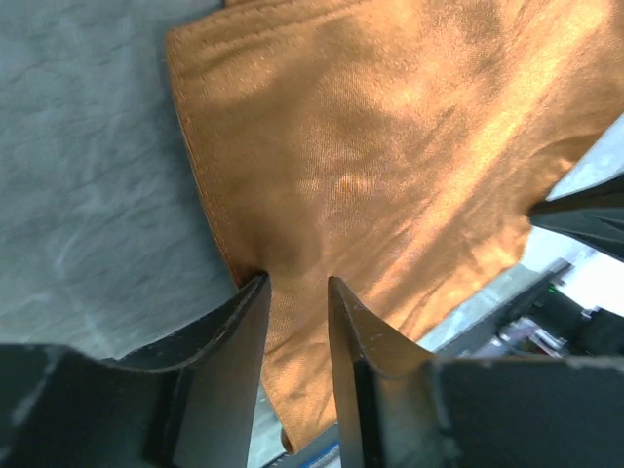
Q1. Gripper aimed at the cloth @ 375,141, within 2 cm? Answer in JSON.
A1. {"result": false}

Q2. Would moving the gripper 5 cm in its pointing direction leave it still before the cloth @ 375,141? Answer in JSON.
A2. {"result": false}

